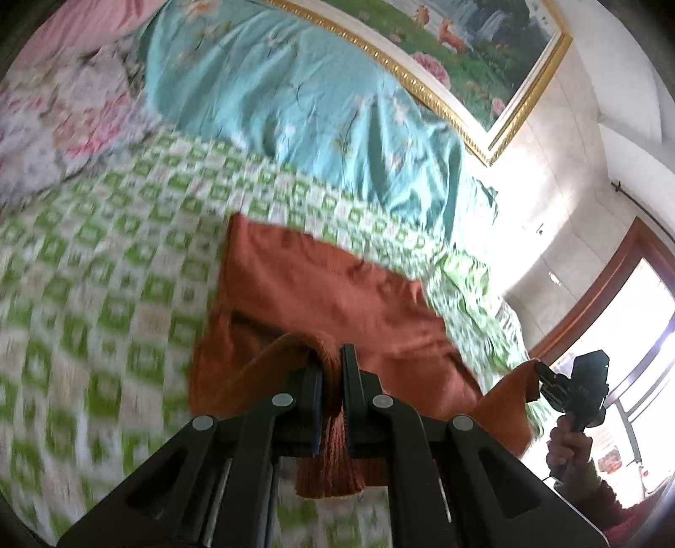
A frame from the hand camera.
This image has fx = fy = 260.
The estimated depth of the rust-orange sweater located at (337, 295) from the camera is 0.414 m.
Going straight from the spot at (389, 239) to the rust-orange sweater located at (337, 295) covers 0.360 m.
From the lens, the teal quilt located at (316, 105) is about 0.471 m away.
The distance from the camera to the spot at (278, 318) is 0.289 m.
Between the spot at (405, 409) and the spot at (389, 239), the one that comes first in depth is the spot at (405, 409).
Measured from the camera, the farther of the spot at (450, 150) and the spot at (544, 311) is the spot at (544, 311).
Going straight from the spot at (450, 150) to the teal quilt located at (316, 105) covers 0.453 m.
